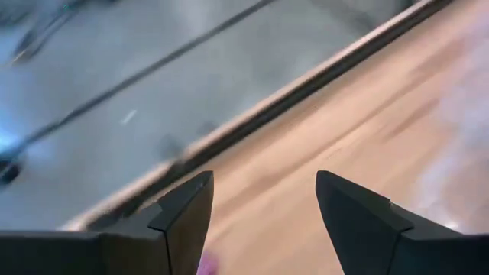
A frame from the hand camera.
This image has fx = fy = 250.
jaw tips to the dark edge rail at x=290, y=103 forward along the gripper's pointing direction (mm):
343
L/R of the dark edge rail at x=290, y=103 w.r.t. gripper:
right
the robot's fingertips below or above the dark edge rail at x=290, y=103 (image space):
below
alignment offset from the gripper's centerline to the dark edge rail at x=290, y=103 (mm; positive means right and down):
(68, 35)
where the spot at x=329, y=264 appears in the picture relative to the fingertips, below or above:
below
